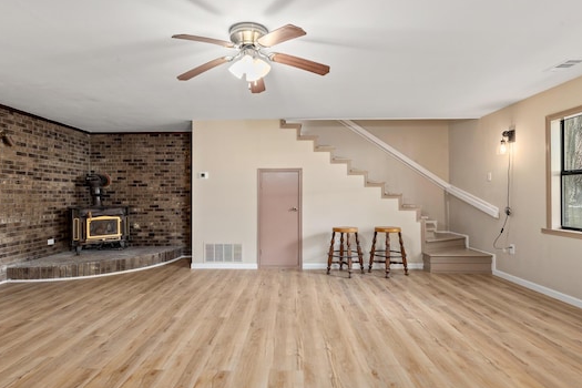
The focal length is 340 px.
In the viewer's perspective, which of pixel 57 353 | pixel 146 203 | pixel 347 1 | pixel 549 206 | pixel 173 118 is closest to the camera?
pixel 347 1

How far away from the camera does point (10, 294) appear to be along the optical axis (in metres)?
4.07

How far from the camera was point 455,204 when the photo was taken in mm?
6339

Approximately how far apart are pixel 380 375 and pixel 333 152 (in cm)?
451

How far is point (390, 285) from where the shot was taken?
4.70 meters

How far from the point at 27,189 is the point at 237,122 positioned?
3.40 m

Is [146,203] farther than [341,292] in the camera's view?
Yes

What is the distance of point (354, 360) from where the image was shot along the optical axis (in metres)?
2.52

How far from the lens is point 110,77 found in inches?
138

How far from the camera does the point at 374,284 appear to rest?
4758 mm

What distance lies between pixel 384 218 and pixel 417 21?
148 inches

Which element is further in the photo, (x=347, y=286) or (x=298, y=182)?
(x=298, y=182)

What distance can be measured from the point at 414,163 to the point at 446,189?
2.41 ft

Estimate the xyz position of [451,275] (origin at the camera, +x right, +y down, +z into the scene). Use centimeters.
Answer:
(246, 125, 527)

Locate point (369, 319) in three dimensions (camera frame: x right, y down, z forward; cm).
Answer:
(78, 125, 338)

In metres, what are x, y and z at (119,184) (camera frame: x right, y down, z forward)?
(-3.41, -0.19, 6.52)

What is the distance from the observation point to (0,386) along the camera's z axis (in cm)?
211

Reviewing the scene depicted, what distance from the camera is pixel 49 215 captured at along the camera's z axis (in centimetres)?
546

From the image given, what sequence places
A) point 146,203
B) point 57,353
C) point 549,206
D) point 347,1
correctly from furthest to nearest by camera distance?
1. point 146,203
2. point 549,206
3. point 57,353
4. point 347,1

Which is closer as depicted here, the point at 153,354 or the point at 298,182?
the point at 153,354

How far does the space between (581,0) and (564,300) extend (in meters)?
3.26

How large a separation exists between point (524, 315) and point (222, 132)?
15.6 ft

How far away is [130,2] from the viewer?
2134 mm
